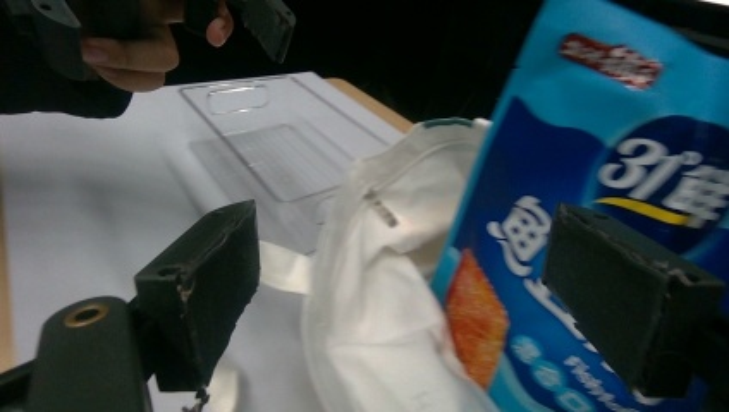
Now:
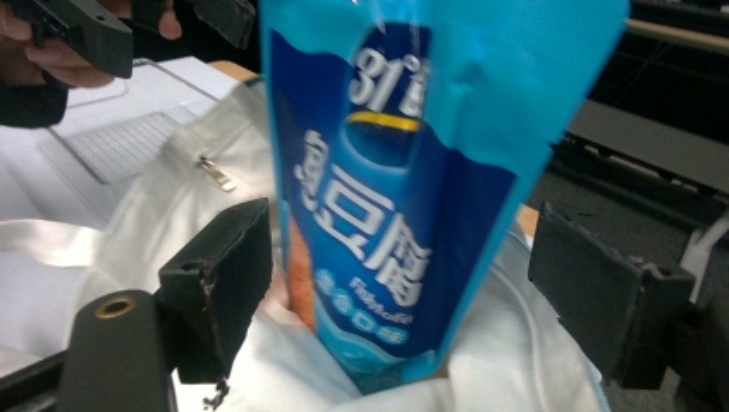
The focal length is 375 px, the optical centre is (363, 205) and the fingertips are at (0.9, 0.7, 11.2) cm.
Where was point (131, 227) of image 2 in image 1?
[327, 257]
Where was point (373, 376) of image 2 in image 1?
out of view
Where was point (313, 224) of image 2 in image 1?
[521, 289]
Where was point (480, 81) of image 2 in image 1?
out of view
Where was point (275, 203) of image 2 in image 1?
[437, 247]
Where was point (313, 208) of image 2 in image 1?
[524, 274]
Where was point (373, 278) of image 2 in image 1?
[599, 364]
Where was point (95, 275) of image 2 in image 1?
[311, 304]
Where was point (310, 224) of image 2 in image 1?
[515, 288]
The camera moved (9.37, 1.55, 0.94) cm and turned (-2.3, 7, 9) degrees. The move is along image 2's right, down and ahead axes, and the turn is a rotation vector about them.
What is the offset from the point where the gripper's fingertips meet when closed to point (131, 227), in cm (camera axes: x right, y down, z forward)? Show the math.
Same point in image 1: (327, 257)
Lens distortion: small
With the camera's turn undone = (327, 257) rotated by (2.3, -7, -9) degrees = (288, 251)
Disparity in x = 288 - 131 = 157 px
Pixels from centre = 288 - 363 = -75 px
Depth = (focal length * move right - pixels from centre * move ahead) / disparity = (375 * 9.37 - (-75) * 0.94) / 157 = (3513.75 - (-70.5)) / 157 = 3584.25 / 157 = 22.8 cm
Right of the camera ~ -14.3 cm
Down from the camera ~ 1.3 cm
From the fingertips = (right, down, depth) - fingertips = (-14.3, 1.3, 22.8) - (0.9, 0.7, 11.2) = (-15.2, 0.6, 11.6) cm
Between the fingers? no
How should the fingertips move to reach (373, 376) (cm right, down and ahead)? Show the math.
Same point in image 1: out of view, so can't triangulate
Estimated depth ~ 20.9 cm
Right of the camera = (x - centre x) * depth / focal length = (373 - 363) * 20.9 / 375 = 0.6 cm
Down from the camera = (y - centre y) * depth / focal length = (376 - 205) * 20.9 / 375 = 9.5 cm
From the fingertips = (right, down, depth) - fingertips = (0.6, 9.5, 20.9) - (0.9, 0.7, 11.2) = (-0.3, 8.8, 9.7) cm
Between the fingers? no
